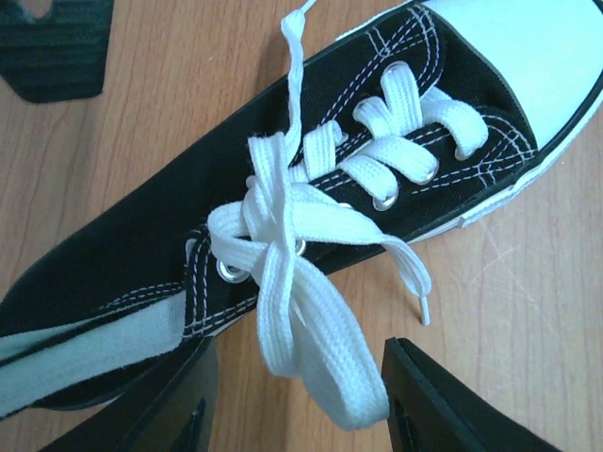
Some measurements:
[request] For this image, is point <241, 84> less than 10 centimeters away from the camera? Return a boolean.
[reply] false
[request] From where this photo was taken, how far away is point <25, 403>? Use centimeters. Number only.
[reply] 10.0
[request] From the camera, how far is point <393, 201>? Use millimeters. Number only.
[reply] 117
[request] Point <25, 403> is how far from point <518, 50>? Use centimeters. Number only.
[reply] 18.4
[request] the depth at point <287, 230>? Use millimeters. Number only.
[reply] 91
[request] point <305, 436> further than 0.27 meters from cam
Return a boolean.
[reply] false
